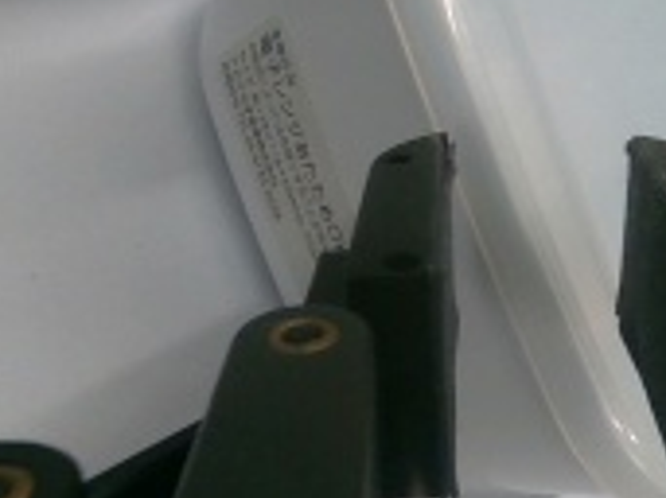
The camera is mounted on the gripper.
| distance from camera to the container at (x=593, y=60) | 113 millimeters |
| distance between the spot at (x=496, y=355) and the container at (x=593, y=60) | 43 millimeters |
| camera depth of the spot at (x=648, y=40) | 126 millimeters |
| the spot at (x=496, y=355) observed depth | 109 millimeters |
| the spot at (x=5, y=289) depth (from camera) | 129 millimeters |
